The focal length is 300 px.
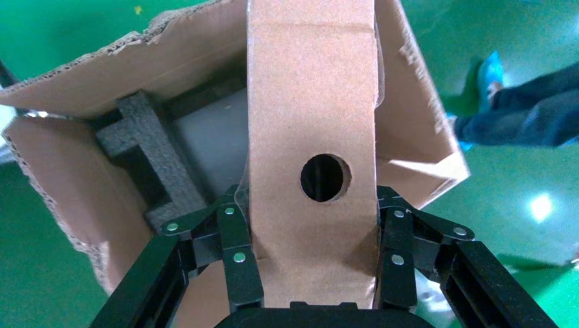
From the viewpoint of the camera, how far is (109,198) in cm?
40.1

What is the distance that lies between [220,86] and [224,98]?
22 millimetres

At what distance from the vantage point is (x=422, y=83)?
0.330 m

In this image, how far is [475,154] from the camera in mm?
1279

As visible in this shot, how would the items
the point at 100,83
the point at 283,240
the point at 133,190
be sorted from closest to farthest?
the point at 283,240
the point at 100,83
the point at 133,190

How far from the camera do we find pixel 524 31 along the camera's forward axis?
1.244 meters

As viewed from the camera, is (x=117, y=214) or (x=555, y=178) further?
(x=555, y=178)

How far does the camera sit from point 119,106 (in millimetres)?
415

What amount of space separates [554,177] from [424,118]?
1.426m

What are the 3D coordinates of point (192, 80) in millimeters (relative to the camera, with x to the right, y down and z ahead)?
(-159, -138, 474)

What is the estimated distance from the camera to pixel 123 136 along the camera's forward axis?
1.397 feet

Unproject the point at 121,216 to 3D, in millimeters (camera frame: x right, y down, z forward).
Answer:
(-233, 68, 405)

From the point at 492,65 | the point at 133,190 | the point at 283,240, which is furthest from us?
the point at 492,65

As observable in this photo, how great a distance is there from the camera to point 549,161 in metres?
1.330

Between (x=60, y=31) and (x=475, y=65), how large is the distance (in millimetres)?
1388

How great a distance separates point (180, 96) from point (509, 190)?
4.681 ft

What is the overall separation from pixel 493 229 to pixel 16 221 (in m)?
1.852

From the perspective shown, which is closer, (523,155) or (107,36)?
(107,36)

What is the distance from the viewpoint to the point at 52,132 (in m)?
0.347

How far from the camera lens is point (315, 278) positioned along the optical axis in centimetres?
11.7

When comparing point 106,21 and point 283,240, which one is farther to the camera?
point 106,21

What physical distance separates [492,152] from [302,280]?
4.823ft

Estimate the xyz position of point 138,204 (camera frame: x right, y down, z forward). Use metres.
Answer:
(-0.243, 0.060, 0.473)
